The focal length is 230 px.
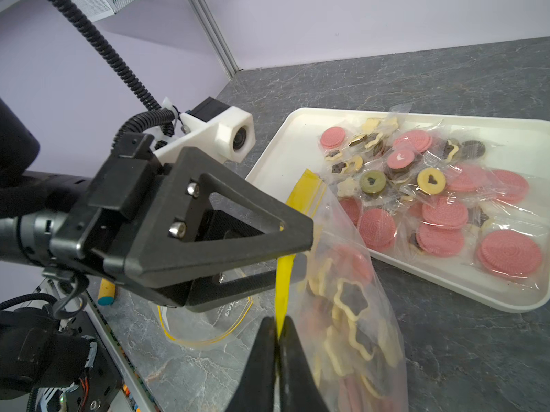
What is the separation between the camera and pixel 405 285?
26.7 cm

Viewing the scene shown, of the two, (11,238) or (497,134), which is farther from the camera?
(497,134)

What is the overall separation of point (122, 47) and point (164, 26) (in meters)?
0.137

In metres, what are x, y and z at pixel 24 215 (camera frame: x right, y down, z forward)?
(-0.126, 0.004, 0.115)

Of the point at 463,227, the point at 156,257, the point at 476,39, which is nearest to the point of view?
the point at 156,257

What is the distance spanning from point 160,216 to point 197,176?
0.087 ft

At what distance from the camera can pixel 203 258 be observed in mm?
100

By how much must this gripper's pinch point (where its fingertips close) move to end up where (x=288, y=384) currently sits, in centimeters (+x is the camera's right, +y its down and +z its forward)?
(0.3, -0.5, -3.6)

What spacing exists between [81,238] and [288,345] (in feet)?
0.316

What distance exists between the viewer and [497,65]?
37.3 centimetres

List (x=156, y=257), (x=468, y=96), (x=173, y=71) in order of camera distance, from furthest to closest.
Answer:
(x=173, y=71) → (x=468, y=96) → (x=156, y=257)

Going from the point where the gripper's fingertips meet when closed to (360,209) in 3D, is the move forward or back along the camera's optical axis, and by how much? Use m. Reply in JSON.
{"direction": "forward", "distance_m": 0.207}

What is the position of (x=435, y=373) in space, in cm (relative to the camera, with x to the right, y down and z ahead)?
(15.1, 14.7, 22.2)

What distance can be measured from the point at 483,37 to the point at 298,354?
58.3 centimetres

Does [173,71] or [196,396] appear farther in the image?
[173,71]

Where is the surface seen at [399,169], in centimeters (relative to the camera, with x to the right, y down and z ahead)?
(15.4, -4.3, 28.6)

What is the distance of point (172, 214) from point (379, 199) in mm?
252

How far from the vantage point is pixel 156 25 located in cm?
61.1

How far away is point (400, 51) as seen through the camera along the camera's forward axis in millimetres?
485

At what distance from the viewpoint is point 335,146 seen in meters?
0.405

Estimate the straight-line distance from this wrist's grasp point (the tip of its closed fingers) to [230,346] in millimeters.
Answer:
252

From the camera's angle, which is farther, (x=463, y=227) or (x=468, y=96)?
(x=468, y=96)

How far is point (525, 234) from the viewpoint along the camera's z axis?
0.234 metres

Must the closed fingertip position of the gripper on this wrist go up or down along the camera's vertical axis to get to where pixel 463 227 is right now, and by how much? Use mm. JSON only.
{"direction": "up", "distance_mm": 26}

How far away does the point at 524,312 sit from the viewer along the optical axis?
0.719 feet

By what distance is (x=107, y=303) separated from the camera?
0.431 m

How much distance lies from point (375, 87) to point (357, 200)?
0.922ft
